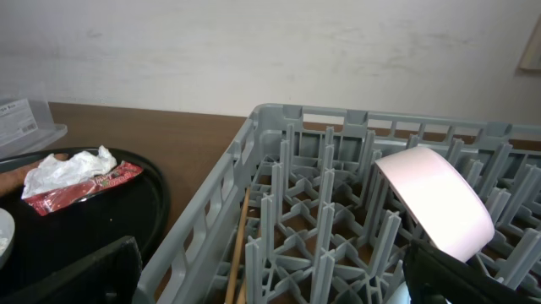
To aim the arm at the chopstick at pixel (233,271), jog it three centimetres left and fourteen centimetres down.
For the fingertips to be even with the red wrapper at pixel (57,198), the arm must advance twenty-two centimetres.
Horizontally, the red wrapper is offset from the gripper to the left.
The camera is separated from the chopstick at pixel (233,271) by twenty-six centimetres.
